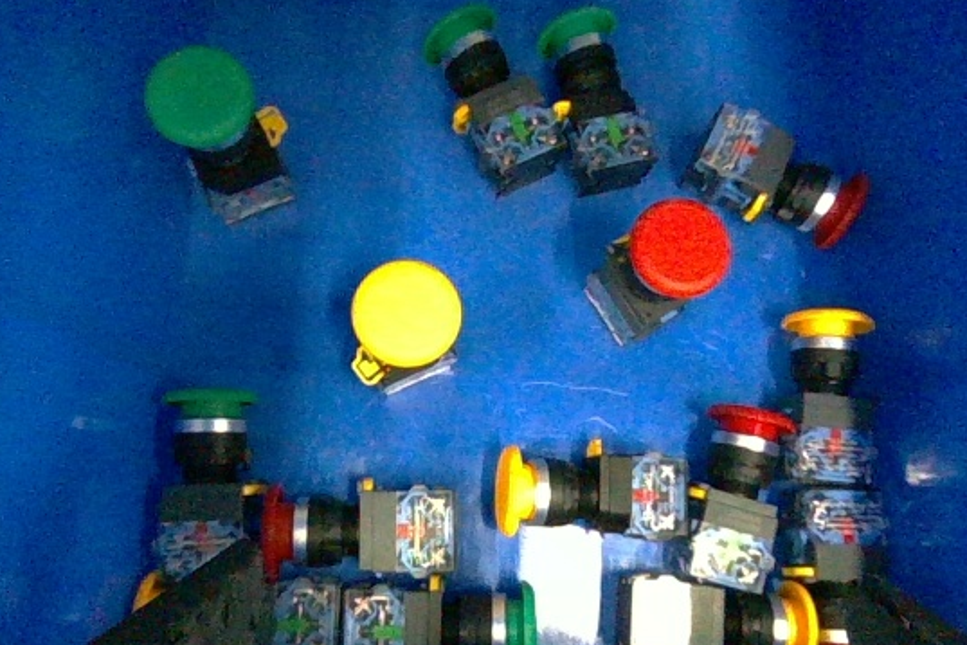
- Length of the straight line joining the yellow button @ x=406, y=308 and the red button @ x=681, y=249 (cm)?
- 10.2 cm
- Would you mind estimating how wide the yellow button @ x=406, y=308 is (cm)?
- 3.9 cm
- Estimate depth: the yellow button @ x=406, y=308. Give it in cm.
- 25.0 cm
